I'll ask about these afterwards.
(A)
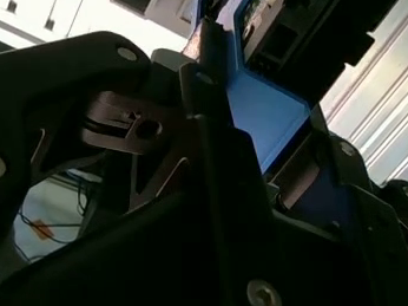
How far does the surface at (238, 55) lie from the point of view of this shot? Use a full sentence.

The surface at (238, 55) appears at a camera distance of 0.13m.

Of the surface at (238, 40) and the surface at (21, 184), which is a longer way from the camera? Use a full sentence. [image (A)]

Comparing how far the surface at (238, 40) and the surface at (21, 184) are from the camera, the farther is the surface at (238, 40).

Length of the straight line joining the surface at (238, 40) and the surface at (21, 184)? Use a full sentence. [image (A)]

From the surface at (238, 40) to the surface at (21, 184) it is 0.09m.

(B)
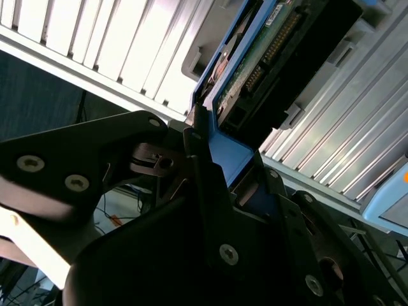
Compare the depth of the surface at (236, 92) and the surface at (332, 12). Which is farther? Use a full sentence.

Given the surface at (236, 92) and the surface at (332, 12), the farther one from the lens is the surface at (236, 92).

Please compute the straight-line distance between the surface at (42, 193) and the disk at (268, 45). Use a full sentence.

Measured point to point, the surface at (42, 193) and the disk at (268, 45) are 0.11m apart.

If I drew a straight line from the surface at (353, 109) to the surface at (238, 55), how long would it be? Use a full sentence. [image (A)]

The Euclidean distance from the surface at (353, 109) to the surface at (238, 55) measures 0.42m.

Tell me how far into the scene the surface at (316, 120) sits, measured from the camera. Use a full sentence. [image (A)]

The estimated depth of the surface at (316, 120) from the camera is 0.14m.

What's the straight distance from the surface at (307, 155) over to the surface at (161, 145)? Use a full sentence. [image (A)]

The vector from the surface at (307, 155) to the surface at (161, 145) has a length of 0.04m.

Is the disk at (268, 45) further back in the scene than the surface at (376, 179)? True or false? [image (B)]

false

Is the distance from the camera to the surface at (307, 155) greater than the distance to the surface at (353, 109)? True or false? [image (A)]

false

